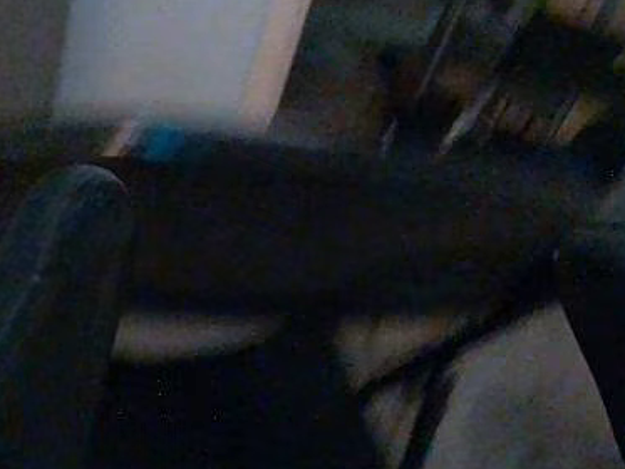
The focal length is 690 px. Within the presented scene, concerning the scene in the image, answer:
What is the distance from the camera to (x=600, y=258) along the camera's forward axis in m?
0.092

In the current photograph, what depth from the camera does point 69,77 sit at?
0.989 meters

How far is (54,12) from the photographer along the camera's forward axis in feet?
2.932

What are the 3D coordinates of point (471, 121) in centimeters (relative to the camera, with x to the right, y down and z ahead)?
(24.1, -17.2, 103.1)

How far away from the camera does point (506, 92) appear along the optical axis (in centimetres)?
100.0

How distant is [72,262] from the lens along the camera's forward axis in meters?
0.077

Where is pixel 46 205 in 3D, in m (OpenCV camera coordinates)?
(-0.033, -0.004, 0.083)

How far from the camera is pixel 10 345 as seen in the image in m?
0.064

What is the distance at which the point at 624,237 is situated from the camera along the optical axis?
9.1 cm

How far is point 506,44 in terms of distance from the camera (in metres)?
0.945

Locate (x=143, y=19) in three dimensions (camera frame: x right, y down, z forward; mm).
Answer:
(-239, -305, 942)

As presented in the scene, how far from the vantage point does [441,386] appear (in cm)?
61.0
